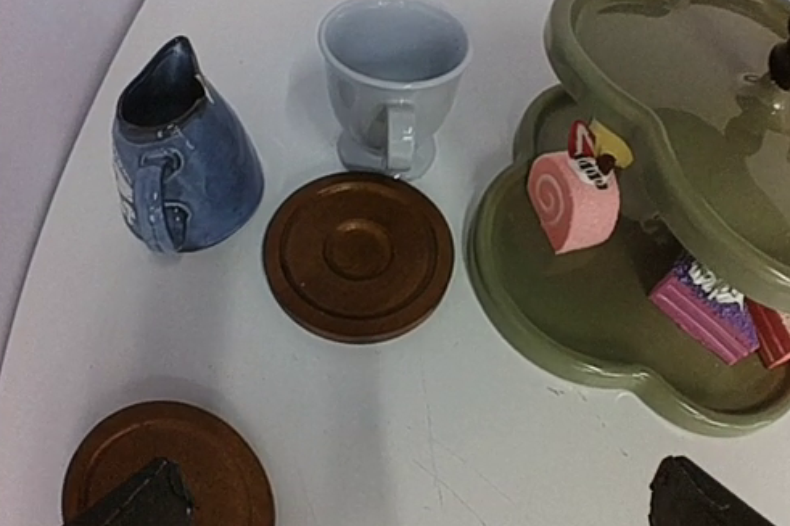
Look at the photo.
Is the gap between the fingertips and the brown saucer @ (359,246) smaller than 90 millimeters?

Nope

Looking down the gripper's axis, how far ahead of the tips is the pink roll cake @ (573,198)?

About 214 millimeters along the axis.

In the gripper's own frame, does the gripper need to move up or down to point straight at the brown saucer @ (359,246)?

In the gripper's frame, pointing straight at the brown saucer @ (359,246) requires the gripper to move down.

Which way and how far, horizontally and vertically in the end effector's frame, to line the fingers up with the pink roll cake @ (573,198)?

The gripper should go 83 millimeters right and 33 millimeters down.

